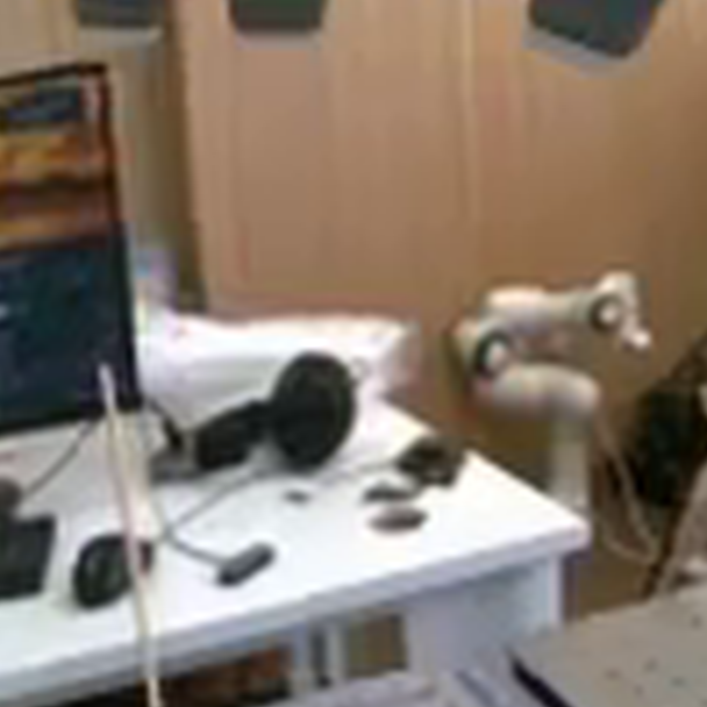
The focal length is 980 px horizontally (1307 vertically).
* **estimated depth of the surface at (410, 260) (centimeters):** 289.7
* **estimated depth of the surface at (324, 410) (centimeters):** 117.9
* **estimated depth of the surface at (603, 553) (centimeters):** 296.0
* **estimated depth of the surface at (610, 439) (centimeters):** 322.3
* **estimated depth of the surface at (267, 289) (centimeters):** 273.3
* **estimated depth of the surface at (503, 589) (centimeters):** 96.1
